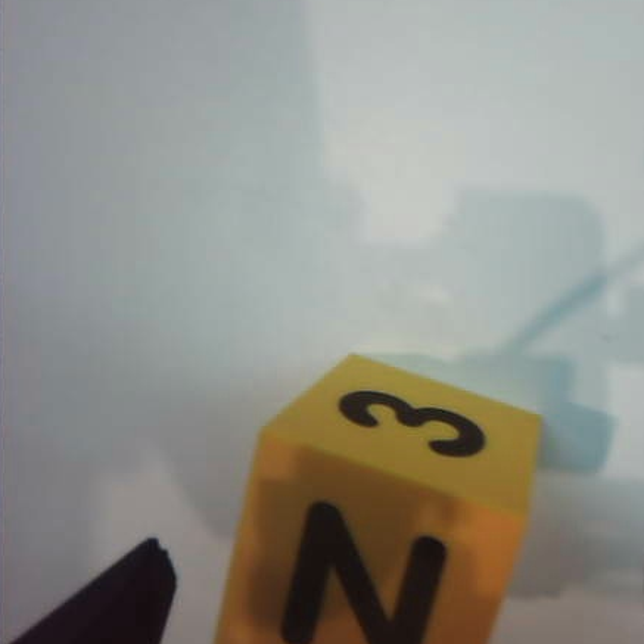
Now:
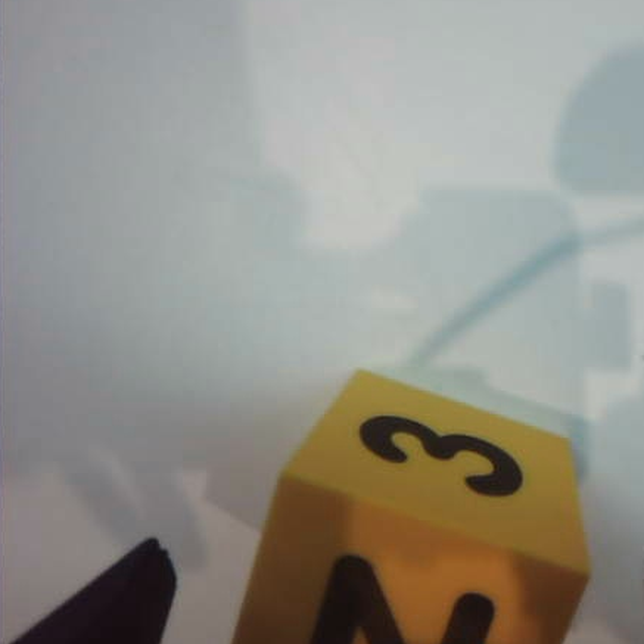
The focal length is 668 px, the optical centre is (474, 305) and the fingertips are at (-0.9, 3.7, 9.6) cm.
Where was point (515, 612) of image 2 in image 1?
[465, 554]
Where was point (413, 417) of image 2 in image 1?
[391, 393]
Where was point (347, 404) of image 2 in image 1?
[331, 381]
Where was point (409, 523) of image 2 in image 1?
[370, 474]
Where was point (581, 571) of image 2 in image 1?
[521, 516]
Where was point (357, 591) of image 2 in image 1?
[329, 534]
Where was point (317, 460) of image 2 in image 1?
[294, 422]
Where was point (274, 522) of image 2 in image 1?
[256, 473]
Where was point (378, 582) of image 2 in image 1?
[345, 526]
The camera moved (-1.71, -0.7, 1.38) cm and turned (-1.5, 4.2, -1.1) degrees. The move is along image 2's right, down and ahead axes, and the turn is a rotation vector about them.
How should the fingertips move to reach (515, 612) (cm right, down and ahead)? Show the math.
In image 1: (465, 554)
Lens distortion: small
Without the rotation = (465, 554) rotated by (1.5, -4.2, 1.1) degrees = (412, 535)
Shift in x = 412 - 515 = -103 px
Pixels from centre = 412 - 474 = -62 px
Depth = (focal length * move right - pixels from centre * move ahead) / shift = (668 * (-1.71) - (-62) * 1.38) / (-103) = (-1142.28 - (-85.56)) / (-103) = -1056.72 / (-103) = 10.3 cm
Right of the camera = (x - centre x) * depth / focal length = (515 - 474) * 10.3 / 668 = 0.6 cm
Down from the camera = (y - centre y) * depth / focal length = (612 - 305) * 10.3 / 668 = 4.7 cm
Offset = (right, down, depth) - fingertips = (0.6, 4.7, 10.3) - (-0.9, 3.7, 9.6) = (1.5, 1.0, 0.7) cm
Between the fingers? maybe
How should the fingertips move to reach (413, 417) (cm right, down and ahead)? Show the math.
In image 1: (391, 393)
Lens distortion: small
Without the rotation = (391, 393) rotated by (1.5, -4.2, 1.1) degrees = (340, 374)
Shift in x = 340 - 413 = -73 px
Pixels from centre = 340 - 474 = -134 px
Depth = (focal length * move right - pixels from centre * move ahead) / shift = (668 * (-1.71) - (-134) * 1.38) / (-73) = (-1142.28 - (-184.92)) / (-73) = -957.36 / (-73) = 13.1 cm
Right of the camera = (x - centre x) * depth / focal length = (413 - 474) * 13.1 / 668 = -1.2 cm
Down from the camera = (y - centre y) * depth / focal length = (417 - 305) * 13.1 / 668 = 2.2 cm
Offset = (right, down, depth) - fingertips = (-1.2, 2.2, 13.1) - (-0.9, 3.7, 9.6) = (-0.3, -1.5, 3.5) cm
Between the fingers? no
